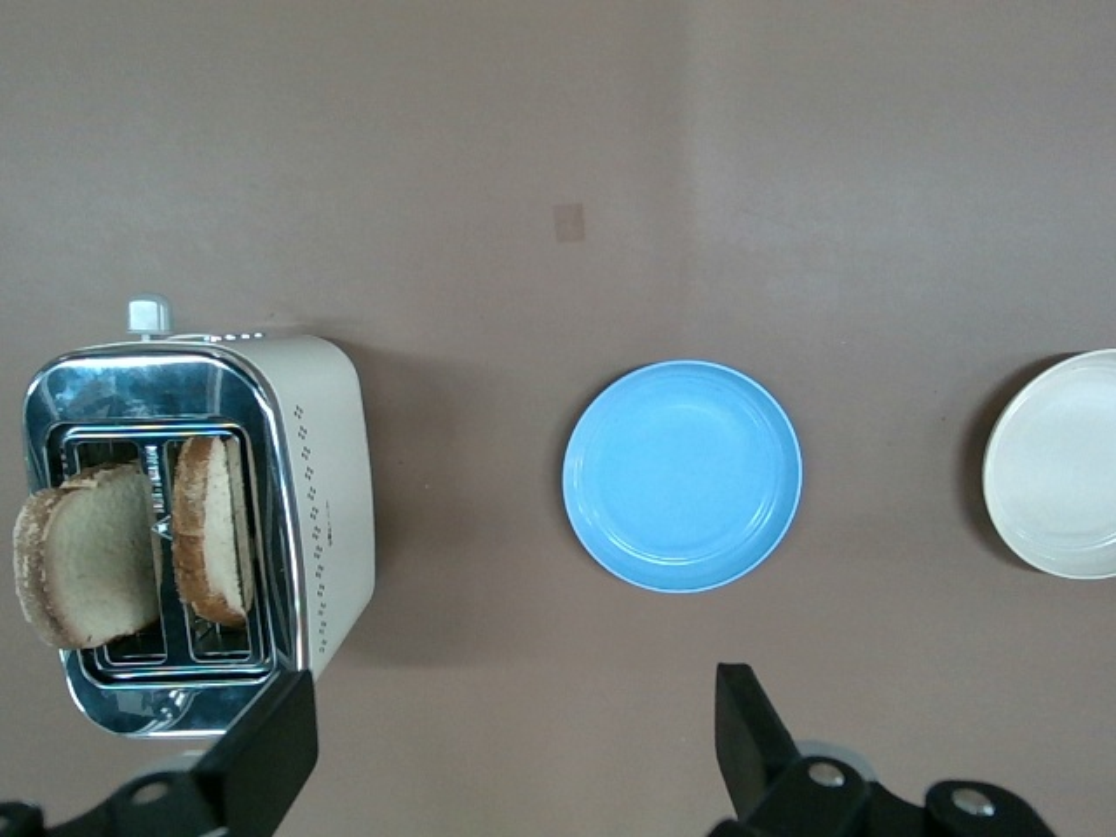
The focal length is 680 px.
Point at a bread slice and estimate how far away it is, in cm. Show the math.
Pixel: (88, 588)
Edges: (79, 472), (90, 646)
Apparent span = sqrt((90 - 79)^2 + (646 - 472)^2) = 174 px
Real span ≈ 9.9 cm
Distance = focal length * real span / apparent span = 680 * 9.9 / 174 = 38.7 cm
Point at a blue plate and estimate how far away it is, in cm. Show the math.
Pixel: (684, 457)
Edges: (564, 476), (801, 476)
Apparent span = 801 - 564 = 237 px
Real span ≈ 19.7 cm
Distance = focal length * real span / apparent span = 680 * 19.7 / 237 = 56.5 cm
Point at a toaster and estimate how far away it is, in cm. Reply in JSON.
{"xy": [276, 396], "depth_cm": 39.9}
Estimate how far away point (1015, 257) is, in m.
0.55
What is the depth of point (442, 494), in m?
0.58
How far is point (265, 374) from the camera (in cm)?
40.1
